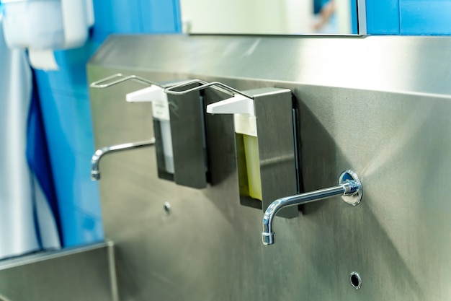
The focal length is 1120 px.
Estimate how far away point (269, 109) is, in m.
2.08
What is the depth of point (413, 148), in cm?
187.6
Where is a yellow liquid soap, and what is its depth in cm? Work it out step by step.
Pixel: (253, 166)
Opposite edges: (248, 135), (256, 198)
Apparent size = √((256 - 248)² + (198 - 135)²) = 64 px
True size ≈ 12.2 cm
Depth = focal length · true size / apparent size = 1120 · 12.2 / 64 = 213.5 cm
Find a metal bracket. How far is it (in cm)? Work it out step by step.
Pixel: (204, 86)
Opposite edges: (166, 88), (253, 97)
Apparent size = √((253 - 166)² + (97 - 88)²) = 87 px
True size ≈ 15.7 cm
Depth = focal length · true size / apparent size = 1120 · 15.7 / 87 = 202.1 cm
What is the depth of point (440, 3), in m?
1.91
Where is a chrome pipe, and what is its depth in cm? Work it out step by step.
Pixel: (341, 189)
Opposite edges: (263, 222), (359, 180)
Apparent size = √((359 - 263)² + (222 - 180)²) = 105 px
True size ≈ 18.7 cm
Depth = focal length · true size / apparent size = 1120 · 18.7 / 105 = 199.5 cm
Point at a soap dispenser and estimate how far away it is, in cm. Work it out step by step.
Pixel: (264, 145)
Opposite edges: (254, 90), (280, 216)
Apparent size = √((280 - 254)² + (216 - 90)²) = 129 px
True size ≈ 24.0 cm
Depth = focal length · true size / apparent size = 1120 · 24.0 / 129 = 208.4 cm
